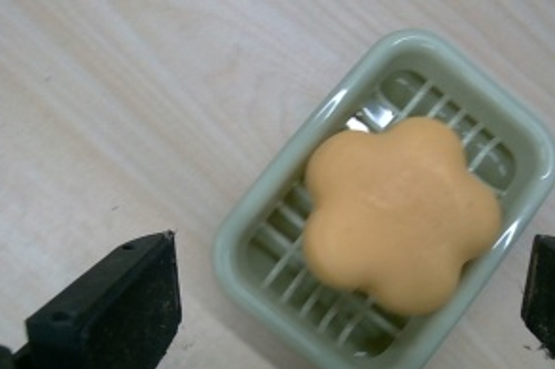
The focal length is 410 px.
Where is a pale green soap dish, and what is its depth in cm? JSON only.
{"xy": [245, 235], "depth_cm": 14.2}
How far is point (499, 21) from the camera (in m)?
0.19
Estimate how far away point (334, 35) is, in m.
0.18
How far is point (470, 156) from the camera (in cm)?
16.6
